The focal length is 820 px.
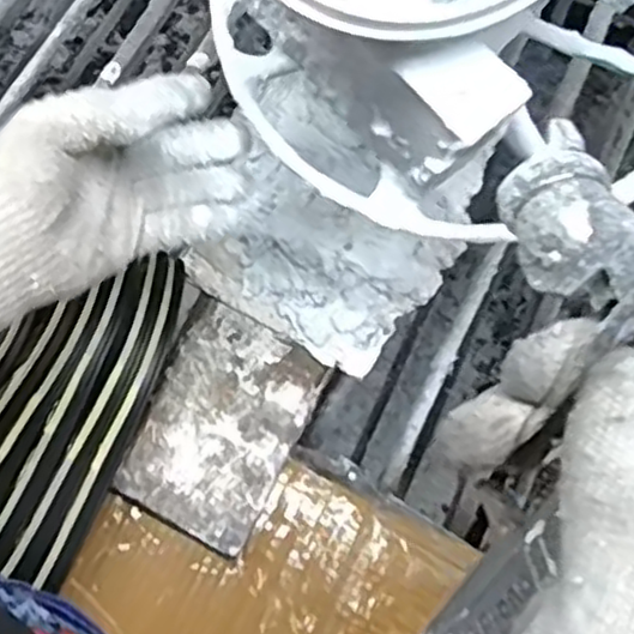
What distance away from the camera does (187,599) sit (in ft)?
1.999

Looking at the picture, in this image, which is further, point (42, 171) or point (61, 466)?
point (61, 466)

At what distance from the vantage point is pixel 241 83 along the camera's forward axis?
17.07 inches

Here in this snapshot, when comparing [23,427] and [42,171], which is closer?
[42,171]

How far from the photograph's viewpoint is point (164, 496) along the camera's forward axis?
59.1 cm

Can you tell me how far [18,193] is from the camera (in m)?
0.357

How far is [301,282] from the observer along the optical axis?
24.34 inches

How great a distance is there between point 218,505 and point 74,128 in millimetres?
322

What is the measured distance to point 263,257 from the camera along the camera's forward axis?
0.622 meters

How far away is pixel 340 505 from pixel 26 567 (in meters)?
0.232

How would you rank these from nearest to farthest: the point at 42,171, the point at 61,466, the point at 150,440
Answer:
the point at 42,171, the point at 61,466, the point at 150,440

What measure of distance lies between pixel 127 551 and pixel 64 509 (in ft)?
0.310

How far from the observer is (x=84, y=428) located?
532mm

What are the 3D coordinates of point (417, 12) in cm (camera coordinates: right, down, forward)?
(3.9, -12.2, 32.3)

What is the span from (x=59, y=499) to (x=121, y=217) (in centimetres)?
20.9

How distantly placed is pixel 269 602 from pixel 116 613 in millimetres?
109

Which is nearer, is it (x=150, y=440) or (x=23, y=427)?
(x=23, y=427)

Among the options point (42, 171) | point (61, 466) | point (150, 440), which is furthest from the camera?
point (150, 440)

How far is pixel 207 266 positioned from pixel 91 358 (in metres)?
0.131

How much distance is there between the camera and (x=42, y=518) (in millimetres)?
523

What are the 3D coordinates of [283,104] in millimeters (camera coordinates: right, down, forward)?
(-28, -169, 640)

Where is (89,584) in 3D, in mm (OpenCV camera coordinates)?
(-165, 189, 592)

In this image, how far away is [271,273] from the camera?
2.045ft
